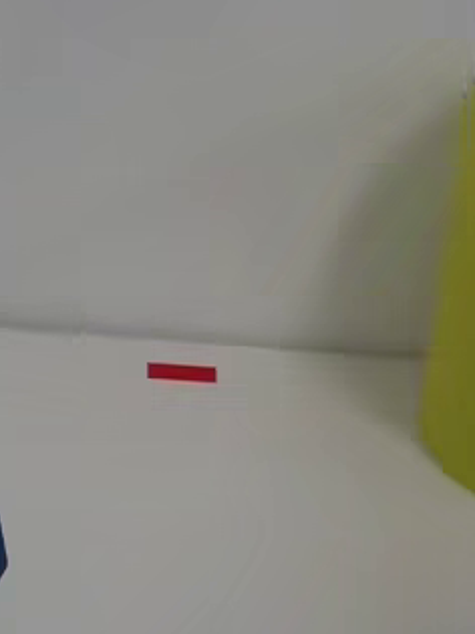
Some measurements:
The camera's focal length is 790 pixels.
<question>From this vantage point, how far off is the spot at pixel (383, 21)?</question>
<answer>About 46.9 centimetres.</answer>
<question>From this vantage point, how far off is the spot at pixel (409, 576)?</question>
<answer>About 39.8 centimetres.</answer>
<question>From this vantage point, how far off is the spot at pixel (95, 153)?</question>
<answer>About 49.9 centimetres.</answer>
<question>From this vantage point, how far off is the spot at pixel (228, 178)?</question>
<answer>About 51.2 centimetres.</answer>
<question>From this vantage point, how far off is the spot at pixel (264, 290)?</question>
<answer>About 55.7 centimetres.</answer>
